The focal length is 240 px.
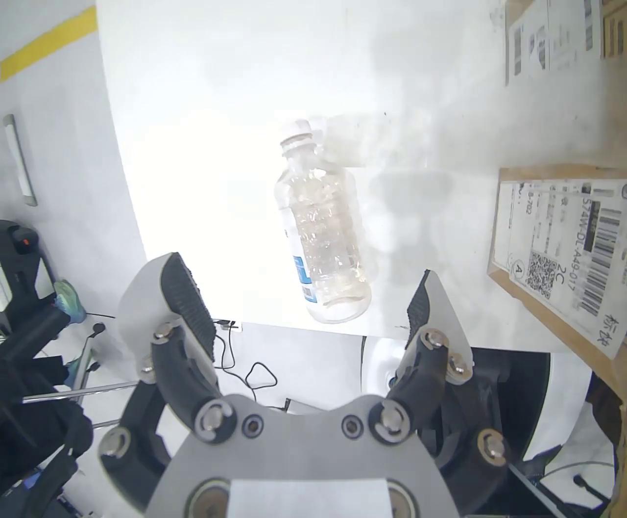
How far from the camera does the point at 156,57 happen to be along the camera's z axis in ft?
0.759

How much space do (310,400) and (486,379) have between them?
2.732 ft

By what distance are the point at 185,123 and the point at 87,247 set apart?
140.2 cm

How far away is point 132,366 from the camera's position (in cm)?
144.3

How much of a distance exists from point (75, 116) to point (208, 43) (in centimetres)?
125.9

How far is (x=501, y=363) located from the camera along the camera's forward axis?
2.044 feet

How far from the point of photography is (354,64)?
198 mm

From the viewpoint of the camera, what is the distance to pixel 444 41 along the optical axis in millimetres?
177

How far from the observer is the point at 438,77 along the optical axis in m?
0.187

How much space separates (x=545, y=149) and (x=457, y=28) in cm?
12.6

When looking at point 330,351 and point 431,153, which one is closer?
point 431,153

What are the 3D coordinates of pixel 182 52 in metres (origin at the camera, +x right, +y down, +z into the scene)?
(-0.126, -0.214, 0.224)

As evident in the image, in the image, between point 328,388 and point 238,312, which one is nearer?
point 238,312

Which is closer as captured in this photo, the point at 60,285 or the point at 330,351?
the point at 330,351

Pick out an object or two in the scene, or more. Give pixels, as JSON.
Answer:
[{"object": "clear plastic bottle", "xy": [321, 236]}]

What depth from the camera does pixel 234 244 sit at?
0.938 ft

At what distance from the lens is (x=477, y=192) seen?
21.0cm

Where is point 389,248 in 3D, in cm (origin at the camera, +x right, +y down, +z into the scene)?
(8.8, -1.3, 24.6)
